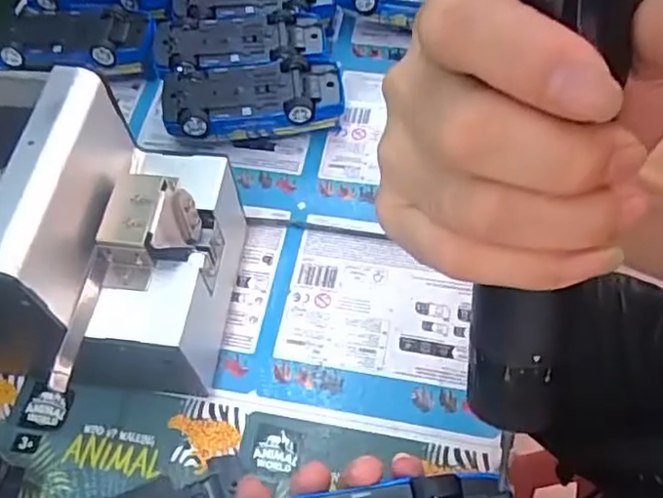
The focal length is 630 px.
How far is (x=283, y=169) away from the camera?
46.3 centimetres

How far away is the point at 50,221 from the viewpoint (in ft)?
1.028

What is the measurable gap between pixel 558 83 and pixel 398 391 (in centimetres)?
25.5

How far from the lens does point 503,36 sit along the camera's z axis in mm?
153

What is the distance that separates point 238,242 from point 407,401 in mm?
154

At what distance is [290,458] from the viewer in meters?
0.354

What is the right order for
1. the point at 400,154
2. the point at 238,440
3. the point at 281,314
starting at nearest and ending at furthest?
the point at 400,154, the point at 238,440, the point at 281,314

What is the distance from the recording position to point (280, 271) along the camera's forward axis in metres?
0.419

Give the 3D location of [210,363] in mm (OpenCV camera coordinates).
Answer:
(-75, 72, 386)

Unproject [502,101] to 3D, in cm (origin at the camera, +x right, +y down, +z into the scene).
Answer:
(4.2, -3.6, 15.7)

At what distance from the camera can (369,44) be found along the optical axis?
52.2cm

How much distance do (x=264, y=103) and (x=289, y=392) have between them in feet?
0.663

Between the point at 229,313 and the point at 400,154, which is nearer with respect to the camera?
the point at 400,154

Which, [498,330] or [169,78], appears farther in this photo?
[169,78]

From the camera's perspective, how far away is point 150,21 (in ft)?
1.634

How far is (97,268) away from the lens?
1.089 ft

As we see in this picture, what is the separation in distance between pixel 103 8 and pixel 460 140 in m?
0.444

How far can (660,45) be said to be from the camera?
15.0 centimetres

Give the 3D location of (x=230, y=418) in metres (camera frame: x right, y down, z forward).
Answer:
(-0.060, 0.101, 0.368)

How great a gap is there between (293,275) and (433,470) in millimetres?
149

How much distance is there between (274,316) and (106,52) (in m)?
0.251

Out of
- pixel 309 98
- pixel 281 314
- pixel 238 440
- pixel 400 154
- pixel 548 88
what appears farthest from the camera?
pixel 309 98

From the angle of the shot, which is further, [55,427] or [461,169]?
[55,427]
